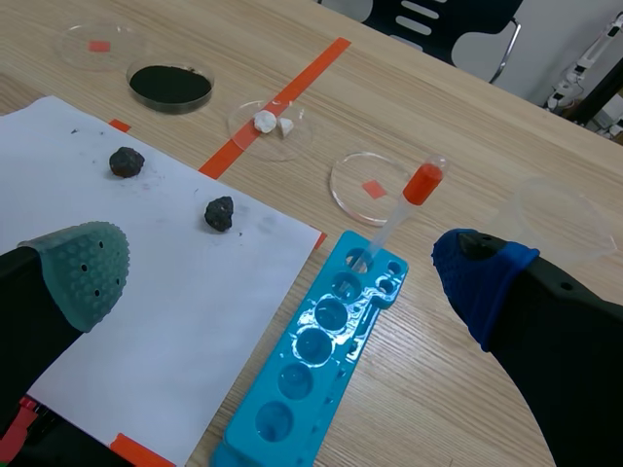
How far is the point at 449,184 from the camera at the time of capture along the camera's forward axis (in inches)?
16.09

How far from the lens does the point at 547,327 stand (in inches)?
3.03

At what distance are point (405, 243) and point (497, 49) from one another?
148.9 cm

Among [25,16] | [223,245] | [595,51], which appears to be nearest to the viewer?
[223,245]

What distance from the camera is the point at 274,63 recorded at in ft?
1.514

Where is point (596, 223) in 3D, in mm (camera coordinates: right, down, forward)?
(314, -9, 424)

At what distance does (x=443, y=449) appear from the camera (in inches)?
10.22

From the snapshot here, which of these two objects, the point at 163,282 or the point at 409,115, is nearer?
the point at 163,282

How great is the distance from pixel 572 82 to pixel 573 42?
5.60 inches

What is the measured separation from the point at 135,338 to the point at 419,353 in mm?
207

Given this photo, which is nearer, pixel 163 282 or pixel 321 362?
pixel 321 362

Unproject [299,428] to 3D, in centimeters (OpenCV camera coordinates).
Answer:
(-1.1, 11.8, 22.6)

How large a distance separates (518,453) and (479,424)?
32 mm

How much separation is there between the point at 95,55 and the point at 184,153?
16.9cm

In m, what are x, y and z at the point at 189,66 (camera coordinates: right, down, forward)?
(-0.144, -0.185, 0.424)

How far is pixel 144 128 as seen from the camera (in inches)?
14.24

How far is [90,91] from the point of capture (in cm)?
37.4

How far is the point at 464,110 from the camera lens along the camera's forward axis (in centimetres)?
49.4

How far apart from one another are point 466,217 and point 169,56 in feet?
1.217

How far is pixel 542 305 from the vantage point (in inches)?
3.07

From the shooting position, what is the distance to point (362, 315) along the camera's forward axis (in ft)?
0.901

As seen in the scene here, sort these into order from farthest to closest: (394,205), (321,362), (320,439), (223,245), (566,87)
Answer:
(566,87)
(394,205)
(223,245)
(321,362)
(320,439)

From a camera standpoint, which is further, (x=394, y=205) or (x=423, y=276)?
(x=394, y=205)
